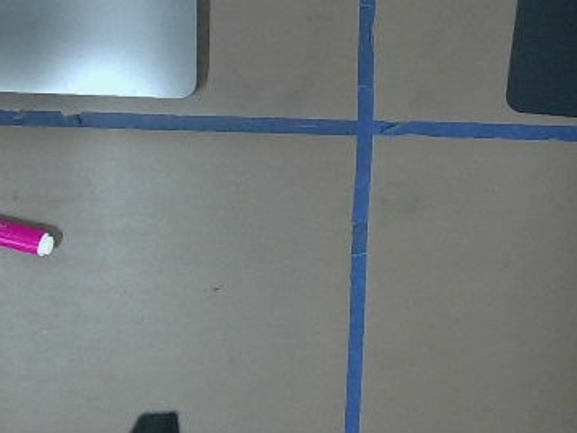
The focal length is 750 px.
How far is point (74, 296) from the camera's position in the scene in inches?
20.08

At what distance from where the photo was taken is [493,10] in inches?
17.90

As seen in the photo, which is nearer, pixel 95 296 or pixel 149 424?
pixel 149 424

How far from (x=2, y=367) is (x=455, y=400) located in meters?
0.304

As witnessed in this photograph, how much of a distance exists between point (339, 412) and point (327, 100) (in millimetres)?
213

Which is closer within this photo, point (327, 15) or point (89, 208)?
point (327, 15)

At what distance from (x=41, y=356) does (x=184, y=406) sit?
0.100 meters

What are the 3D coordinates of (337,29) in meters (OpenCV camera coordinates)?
(0.031, -0.117, 0.462)

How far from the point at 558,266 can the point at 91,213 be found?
30.9cm

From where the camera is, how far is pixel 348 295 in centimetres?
50.2

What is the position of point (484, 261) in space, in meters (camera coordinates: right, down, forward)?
(0.130, 0.030, 0.493)

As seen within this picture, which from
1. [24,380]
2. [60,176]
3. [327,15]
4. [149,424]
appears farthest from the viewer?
[24,380]

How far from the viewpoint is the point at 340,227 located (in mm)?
492

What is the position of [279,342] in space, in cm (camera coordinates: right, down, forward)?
(-0.5, 8.4, 51.2)

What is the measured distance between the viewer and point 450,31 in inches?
18.07

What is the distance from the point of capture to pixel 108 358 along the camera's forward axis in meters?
0.519

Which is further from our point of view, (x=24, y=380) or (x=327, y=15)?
(x=24, y=380)

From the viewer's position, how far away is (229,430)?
0.528 meters

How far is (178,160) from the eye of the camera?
1.592 ft

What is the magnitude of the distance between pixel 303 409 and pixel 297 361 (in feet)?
0.115

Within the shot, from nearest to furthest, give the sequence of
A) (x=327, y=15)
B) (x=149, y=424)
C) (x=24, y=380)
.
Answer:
1. (x=149, y=424)
2. (x=327, y=15)
3. (x=24, y=380)

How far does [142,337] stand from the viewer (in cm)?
51.5

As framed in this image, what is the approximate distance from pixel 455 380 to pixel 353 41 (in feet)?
0.784
